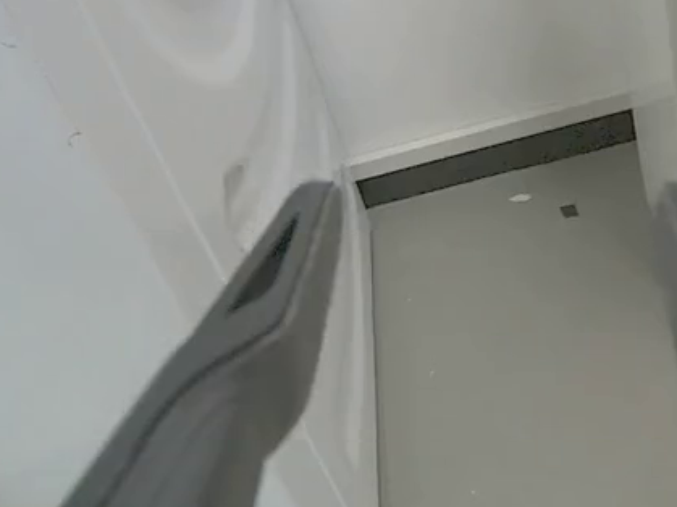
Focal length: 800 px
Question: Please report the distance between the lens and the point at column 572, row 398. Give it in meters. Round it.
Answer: 0.66 meters

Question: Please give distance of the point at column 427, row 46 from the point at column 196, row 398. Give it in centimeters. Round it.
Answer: 79 centimeters

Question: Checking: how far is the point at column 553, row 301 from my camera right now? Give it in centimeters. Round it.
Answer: 75 centimeters

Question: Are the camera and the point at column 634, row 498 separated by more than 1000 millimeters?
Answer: no

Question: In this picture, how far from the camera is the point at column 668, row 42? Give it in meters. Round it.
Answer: 0.50 meters

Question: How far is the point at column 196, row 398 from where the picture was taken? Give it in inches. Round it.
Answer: 3 inches

